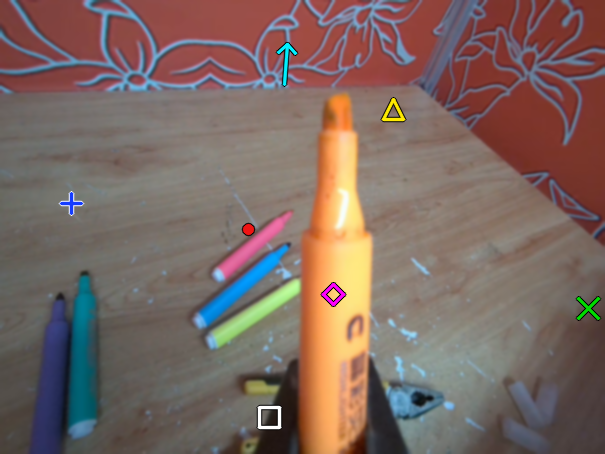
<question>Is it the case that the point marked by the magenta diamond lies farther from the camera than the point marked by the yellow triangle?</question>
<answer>no</answer>
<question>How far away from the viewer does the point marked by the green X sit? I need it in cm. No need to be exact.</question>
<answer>~39 centimetres</answer>
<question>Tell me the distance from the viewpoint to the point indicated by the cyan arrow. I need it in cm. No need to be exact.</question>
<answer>~56 centimetres</answer>
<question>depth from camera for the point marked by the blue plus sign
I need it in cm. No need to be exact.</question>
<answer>~34 centimetres</answer>
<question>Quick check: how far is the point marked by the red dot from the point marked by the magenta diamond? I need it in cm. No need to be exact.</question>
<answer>~31 centimetres</answer>
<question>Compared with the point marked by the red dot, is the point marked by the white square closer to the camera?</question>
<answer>yes</answer>
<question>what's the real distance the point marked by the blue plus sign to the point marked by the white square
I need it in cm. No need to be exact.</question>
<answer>~36 centimetres</answer>
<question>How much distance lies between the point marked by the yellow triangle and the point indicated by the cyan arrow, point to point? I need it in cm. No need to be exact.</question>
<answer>~26 centimetres</answer>
